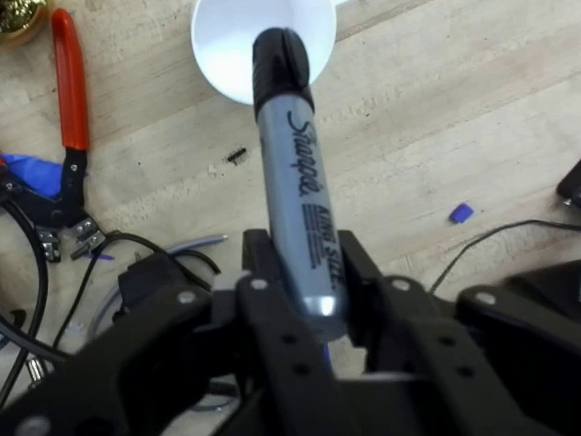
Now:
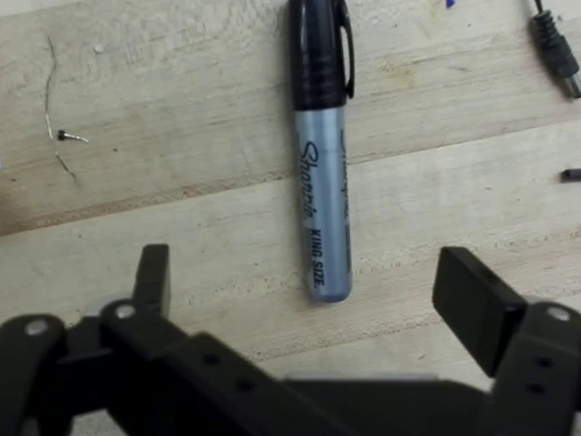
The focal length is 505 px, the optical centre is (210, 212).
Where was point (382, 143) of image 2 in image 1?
out of view
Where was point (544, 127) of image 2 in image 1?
out of view
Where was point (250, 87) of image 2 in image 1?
out of view
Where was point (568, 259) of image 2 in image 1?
out of view
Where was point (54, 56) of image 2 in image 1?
out of view
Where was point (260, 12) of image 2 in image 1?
out of view
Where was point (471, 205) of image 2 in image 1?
out of view
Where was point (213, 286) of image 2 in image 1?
[454, 62]
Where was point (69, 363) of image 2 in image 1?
on the gripper
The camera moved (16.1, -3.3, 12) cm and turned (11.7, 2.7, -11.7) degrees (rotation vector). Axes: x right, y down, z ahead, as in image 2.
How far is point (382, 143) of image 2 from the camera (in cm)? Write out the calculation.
Match in image 1: out of view, so can't triangulate
Depth by eye: about 23.8 cm
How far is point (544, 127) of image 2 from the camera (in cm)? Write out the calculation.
Match in image 1: out of view, so can't triangulate
Depth by eye: about 24.2 cm
